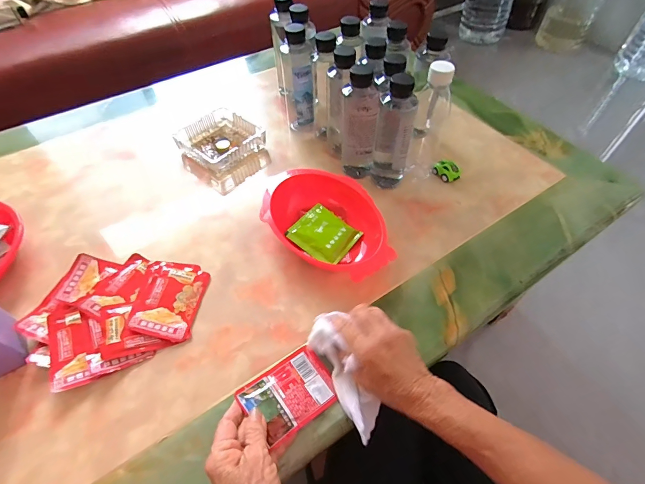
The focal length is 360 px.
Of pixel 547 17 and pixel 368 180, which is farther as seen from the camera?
pixel 547 17

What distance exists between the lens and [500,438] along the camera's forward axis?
12.69 inches

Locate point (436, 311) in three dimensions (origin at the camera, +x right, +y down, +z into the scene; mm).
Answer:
(147, 90, 459)

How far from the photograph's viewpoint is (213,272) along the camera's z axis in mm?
496

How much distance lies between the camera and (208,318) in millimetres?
454

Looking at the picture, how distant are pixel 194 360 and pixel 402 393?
24.0 cm

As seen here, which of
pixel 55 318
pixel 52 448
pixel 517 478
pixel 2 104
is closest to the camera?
pixel 517 478

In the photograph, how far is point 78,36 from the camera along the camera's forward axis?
3.500ft

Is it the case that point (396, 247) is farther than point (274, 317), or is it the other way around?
point (396, 247)

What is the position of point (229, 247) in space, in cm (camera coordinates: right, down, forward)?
(-13.5, 0.7, 51.9)

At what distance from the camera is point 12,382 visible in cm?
40.5

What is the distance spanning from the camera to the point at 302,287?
477 millimetres

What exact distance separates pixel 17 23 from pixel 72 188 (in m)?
0.94

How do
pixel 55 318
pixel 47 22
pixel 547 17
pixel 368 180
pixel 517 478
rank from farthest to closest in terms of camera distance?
pixel 547 17 → pixel 47 22 → pixel 368 180 → pixel 55 318 → pixel 517 478

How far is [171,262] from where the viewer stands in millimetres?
491

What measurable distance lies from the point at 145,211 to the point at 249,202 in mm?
170

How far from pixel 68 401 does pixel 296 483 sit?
515 mm

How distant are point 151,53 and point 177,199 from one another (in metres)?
0.81

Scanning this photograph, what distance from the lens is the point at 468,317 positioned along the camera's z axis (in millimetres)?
456

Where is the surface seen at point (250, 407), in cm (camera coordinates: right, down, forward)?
(-7.5, 17.3, 37.3)

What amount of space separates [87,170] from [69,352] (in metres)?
0.36

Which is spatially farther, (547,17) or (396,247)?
(547,17)

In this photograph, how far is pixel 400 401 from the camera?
0.35 metres
